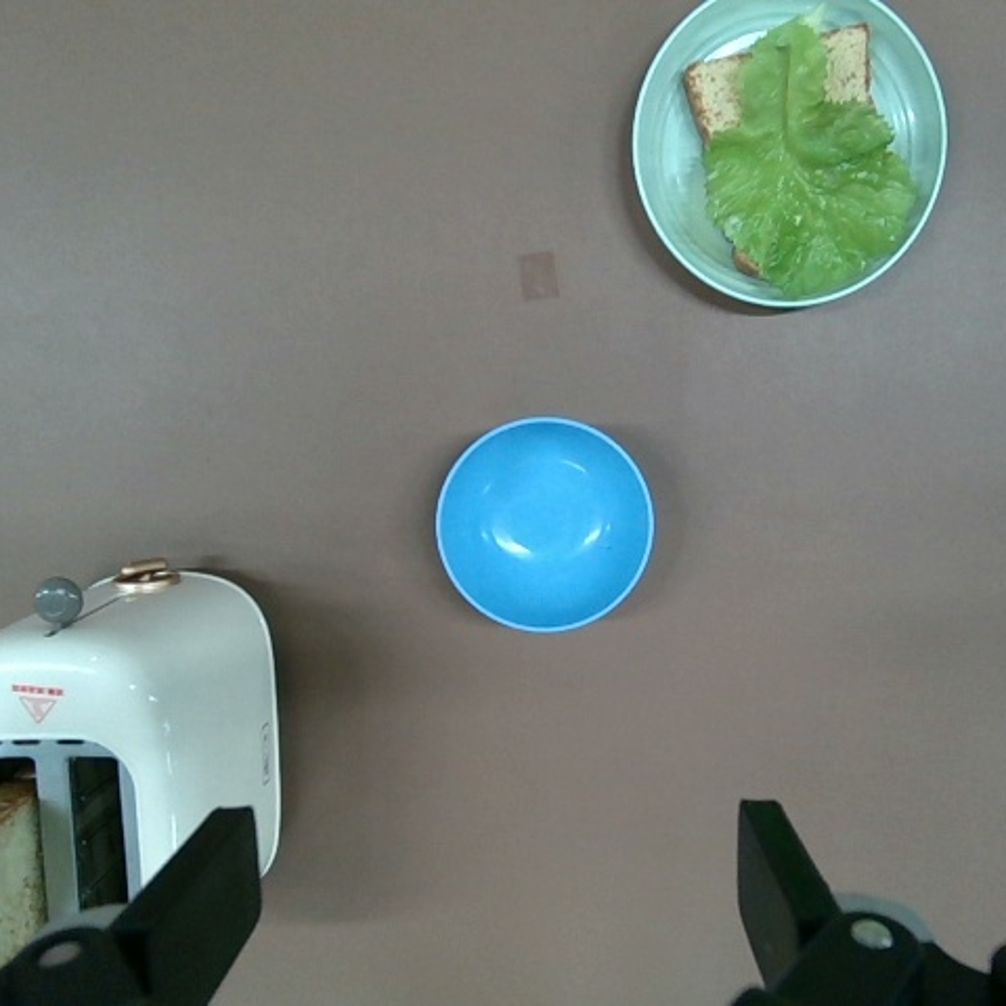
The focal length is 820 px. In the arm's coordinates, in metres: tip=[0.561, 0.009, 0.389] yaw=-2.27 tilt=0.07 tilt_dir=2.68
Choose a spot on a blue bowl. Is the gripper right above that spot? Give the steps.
Blue bowl: pixel (543, 525)
Spot straight below the gripper: (528, 515)
Gap right in the picture ≈ 0.010 m
Gap up in the picture ≈ -0.007 m
Picture right, in the arm's axes = (cos(yaw), sin(yaw)) = (cos(-2.27), sin(-2.27)) = (-0.644, -0.765)
Picture up, in the arm's axes = (-sin(yaw), cos(yaw)) = (0.765, -0.644)
Move = gap right · picture right + gap up · picture up = 0.010 · (-0.644, -0.765) + (-0.007) · (0.765, -0.644) = (-0.012, -0.003) m
New position = tip + move = (0.561, 0.009) + (-0.012, -0.003) = (0.549, 0.006) m
Length of the move = √((-0.012)² + (-0.003)²) = 0.012 m
Lined up (within 0.02 m)? 0.012 < 0.02, so yes
